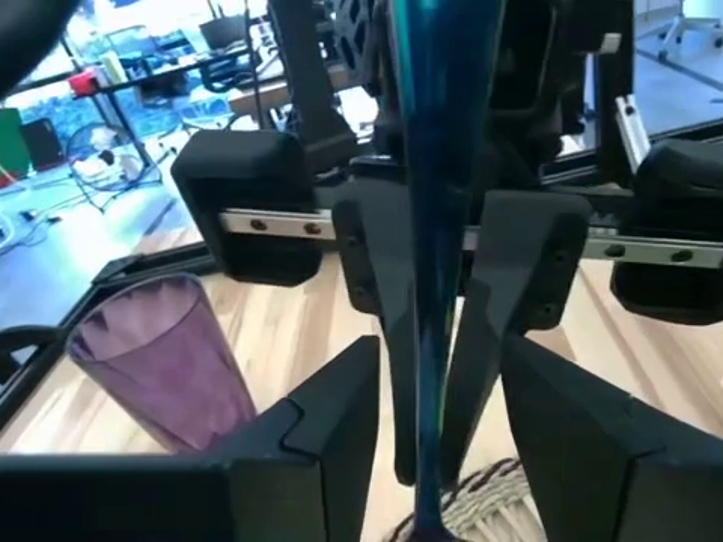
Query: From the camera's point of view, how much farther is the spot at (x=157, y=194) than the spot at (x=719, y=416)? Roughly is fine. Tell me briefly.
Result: About 3836 millimeters.
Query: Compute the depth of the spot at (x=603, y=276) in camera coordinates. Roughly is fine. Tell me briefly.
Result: It's roughly 469 millimeters from the lens.
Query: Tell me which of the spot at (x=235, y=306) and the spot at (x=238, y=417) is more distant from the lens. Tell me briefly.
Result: I'd go with the spot at (x=235, y=306).
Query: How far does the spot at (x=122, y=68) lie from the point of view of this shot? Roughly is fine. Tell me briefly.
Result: Its depth is about 4338 millimeters.
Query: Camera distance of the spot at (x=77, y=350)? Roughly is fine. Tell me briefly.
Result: 321 millimeters, roughly.
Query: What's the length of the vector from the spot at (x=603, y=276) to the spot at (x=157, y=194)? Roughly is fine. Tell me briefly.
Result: About 4196 millimeters.
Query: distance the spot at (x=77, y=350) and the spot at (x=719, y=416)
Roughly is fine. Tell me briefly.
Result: 429 millimeters
